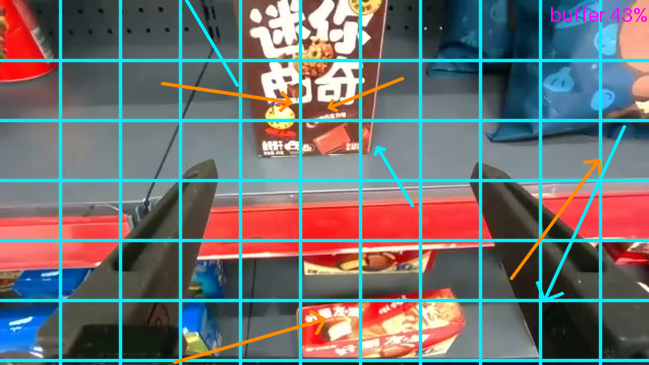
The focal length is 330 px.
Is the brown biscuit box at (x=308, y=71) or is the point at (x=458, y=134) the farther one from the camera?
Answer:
The point at (x=458, y=134)
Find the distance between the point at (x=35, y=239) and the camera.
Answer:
Around 23.6 centimetres
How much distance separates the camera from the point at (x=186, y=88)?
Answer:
Around 36.3 centimetres
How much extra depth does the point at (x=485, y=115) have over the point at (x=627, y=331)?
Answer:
Around 26.1 centimetres
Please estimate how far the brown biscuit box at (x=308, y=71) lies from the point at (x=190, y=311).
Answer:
Around 42.1 centimetres
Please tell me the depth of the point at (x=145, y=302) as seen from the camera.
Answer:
Around 7.1 centimetres
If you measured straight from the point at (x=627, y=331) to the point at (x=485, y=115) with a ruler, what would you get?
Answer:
Around 29.5 centimetres
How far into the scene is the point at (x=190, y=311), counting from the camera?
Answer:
Around 49.4 centimetres
